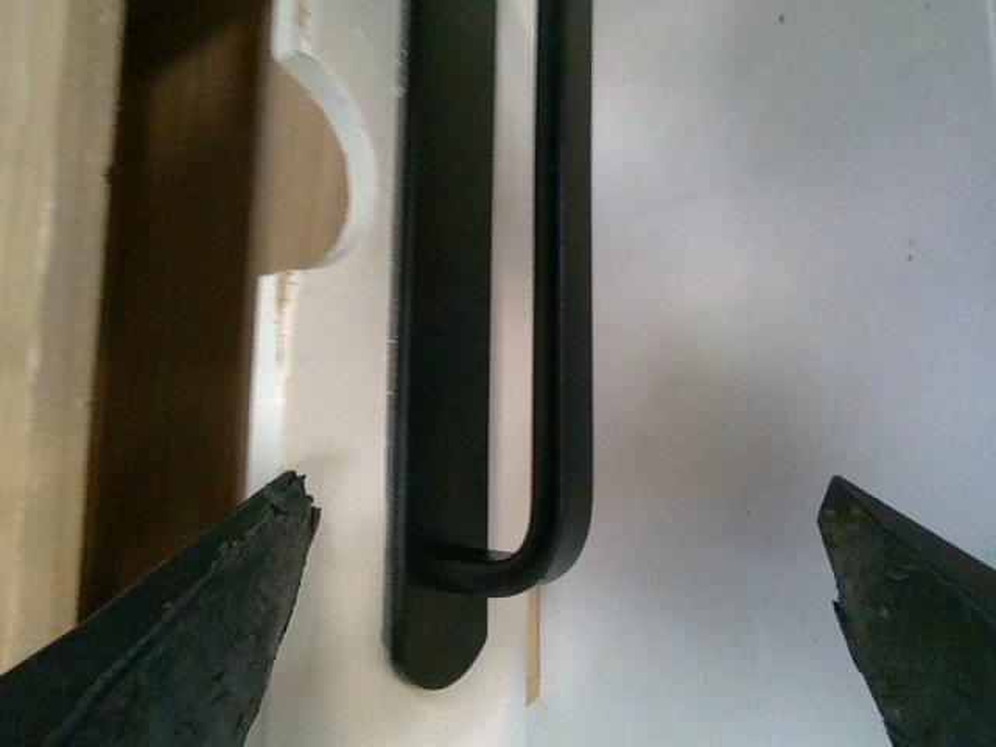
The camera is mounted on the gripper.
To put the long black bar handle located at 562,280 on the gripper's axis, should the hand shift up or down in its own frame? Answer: up
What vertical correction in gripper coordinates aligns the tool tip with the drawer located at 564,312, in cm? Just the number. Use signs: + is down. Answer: -2.7
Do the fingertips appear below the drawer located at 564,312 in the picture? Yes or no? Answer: yes
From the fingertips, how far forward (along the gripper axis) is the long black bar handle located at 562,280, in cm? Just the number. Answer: 1.6
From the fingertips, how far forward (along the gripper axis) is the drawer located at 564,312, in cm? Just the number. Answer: 1.3
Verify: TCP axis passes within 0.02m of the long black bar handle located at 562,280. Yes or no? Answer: no
